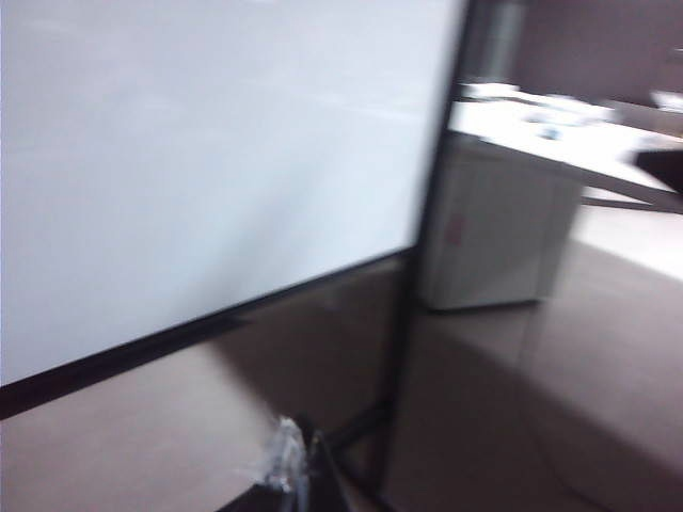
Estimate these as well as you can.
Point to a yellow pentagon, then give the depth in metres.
Yellow pentagon not found.
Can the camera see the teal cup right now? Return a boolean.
False
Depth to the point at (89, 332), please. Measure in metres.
0.45m.
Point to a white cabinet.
(491, 235)
